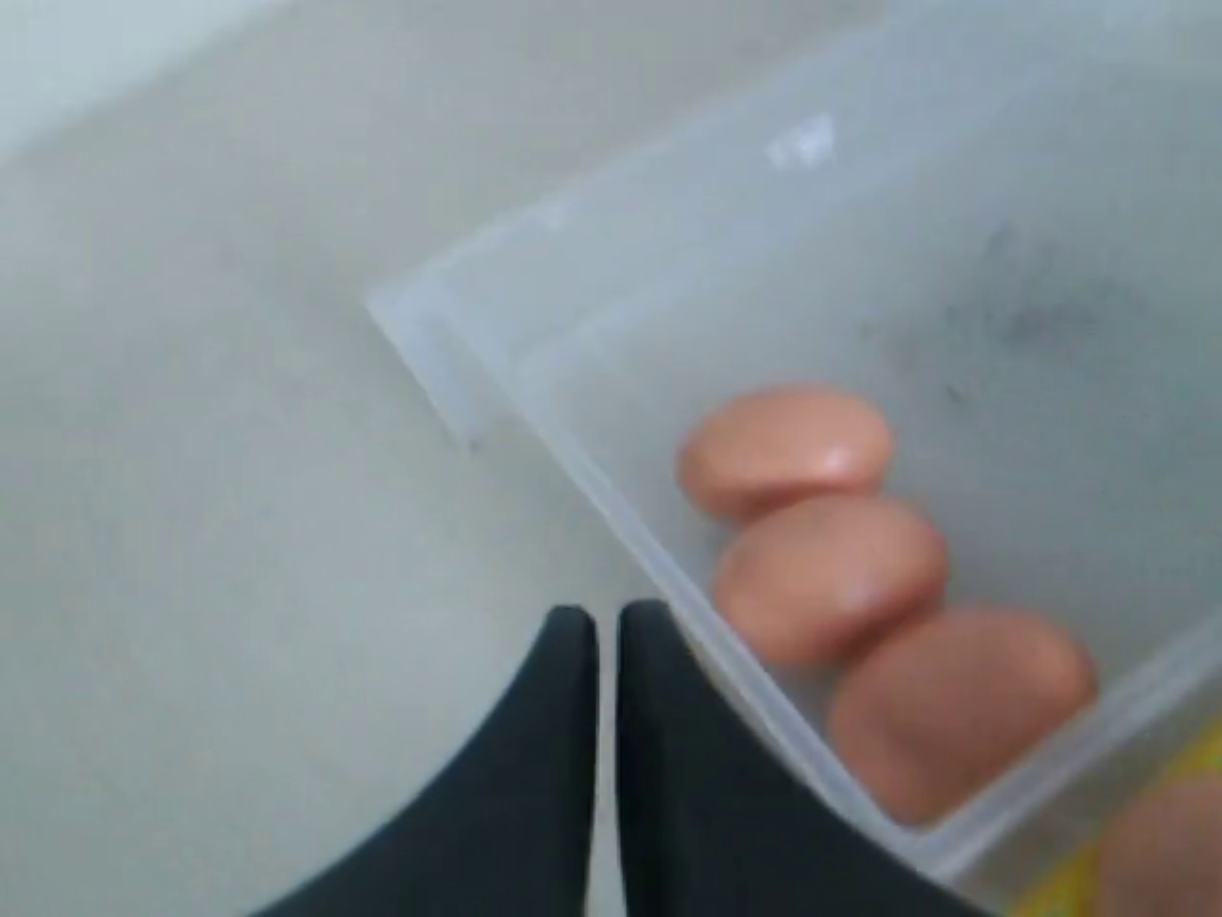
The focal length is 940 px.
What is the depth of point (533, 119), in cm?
53.8
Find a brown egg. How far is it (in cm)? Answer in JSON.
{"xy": [778, 447], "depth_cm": 24.7}
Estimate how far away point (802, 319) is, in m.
0.34
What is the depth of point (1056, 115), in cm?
38.6
